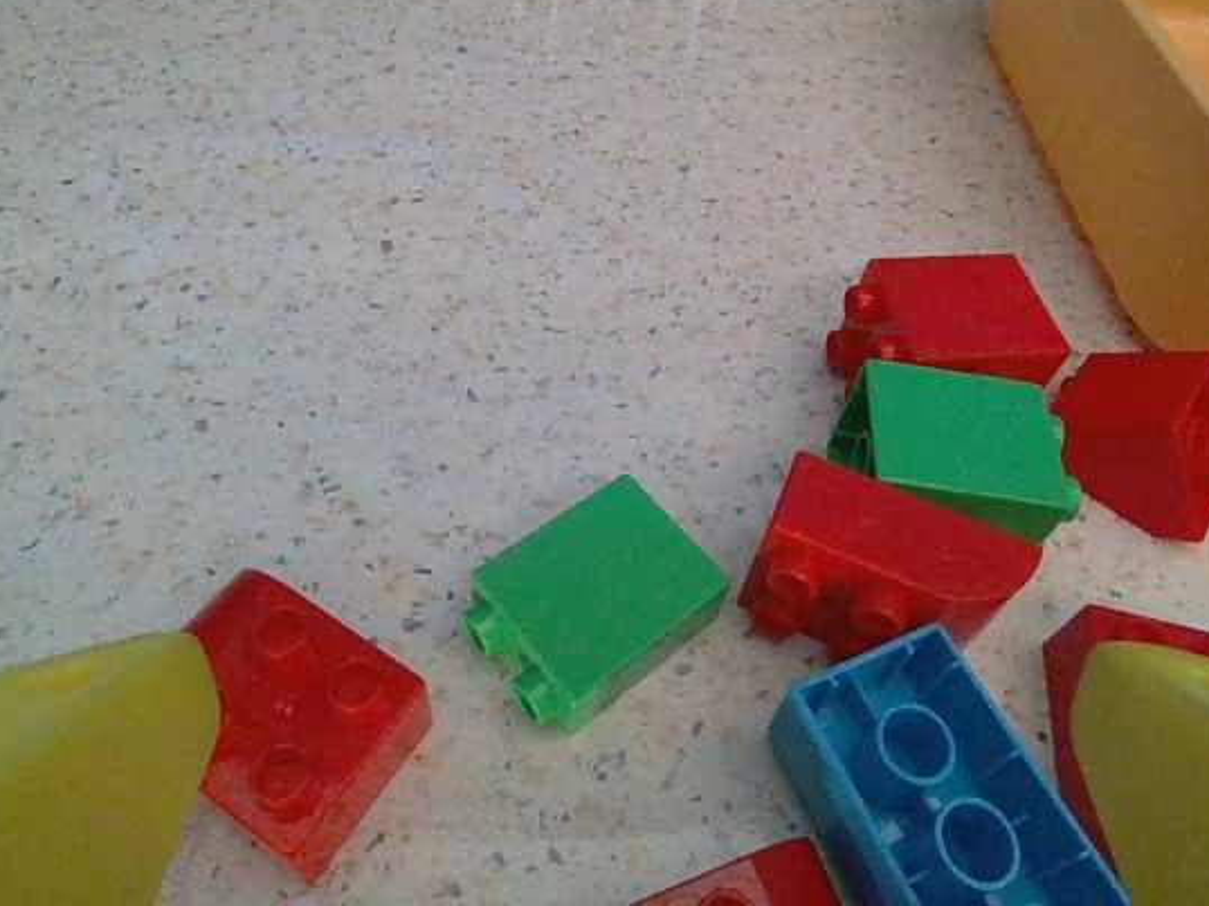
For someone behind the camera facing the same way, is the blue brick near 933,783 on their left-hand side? No
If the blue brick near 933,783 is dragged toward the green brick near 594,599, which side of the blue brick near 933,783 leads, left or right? Left
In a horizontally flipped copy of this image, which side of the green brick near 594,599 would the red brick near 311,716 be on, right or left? Right
